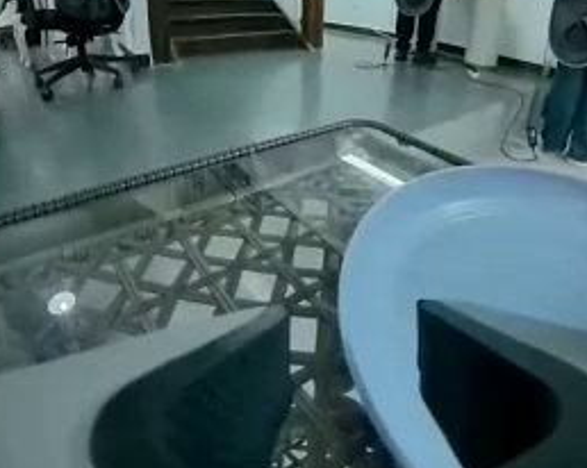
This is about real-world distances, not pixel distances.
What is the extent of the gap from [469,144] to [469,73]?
1.05m

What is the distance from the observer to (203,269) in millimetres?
224

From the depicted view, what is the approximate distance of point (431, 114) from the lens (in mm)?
1493

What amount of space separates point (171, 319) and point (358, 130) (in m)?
0.28

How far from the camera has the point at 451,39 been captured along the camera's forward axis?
2.79m

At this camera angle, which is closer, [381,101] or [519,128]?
[381,101]

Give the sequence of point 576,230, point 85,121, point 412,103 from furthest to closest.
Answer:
point 412,103, point 85,121, point 576,230

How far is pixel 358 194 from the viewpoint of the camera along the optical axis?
0.945 feet

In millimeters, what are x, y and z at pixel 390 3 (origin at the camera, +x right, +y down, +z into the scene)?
(1058, -2587, 3169)

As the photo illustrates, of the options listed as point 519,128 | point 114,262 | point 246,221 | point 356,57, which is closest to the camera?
point 114,262

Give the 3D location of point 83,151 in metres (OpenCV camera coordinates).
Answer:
(-0.800, -0.272, 1.195)

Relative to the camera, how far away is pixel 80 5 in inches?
54.03

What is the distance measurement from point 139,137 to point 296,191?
4.043ft

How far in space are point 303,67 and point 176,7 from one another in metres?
1.30

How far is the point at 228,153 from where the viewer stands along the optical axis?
1.038 ft

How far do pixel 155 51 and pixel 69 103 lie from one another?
0.81m

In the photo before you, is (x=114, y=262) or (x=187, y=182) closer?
(x=114, y=262)

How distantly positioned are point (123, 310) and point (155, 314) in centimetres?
2.0

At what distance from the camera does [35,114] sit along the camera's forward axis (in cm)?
143.8

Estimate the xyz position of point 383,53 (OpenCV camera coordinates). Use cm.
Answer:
(79.5, -161.6, 271.1)

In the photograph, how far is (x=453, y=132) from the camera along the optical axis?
139.9 cm

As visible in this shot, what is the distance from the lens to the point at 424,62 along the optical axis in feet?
8.02

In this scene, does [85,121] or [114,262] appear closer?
[114,262]
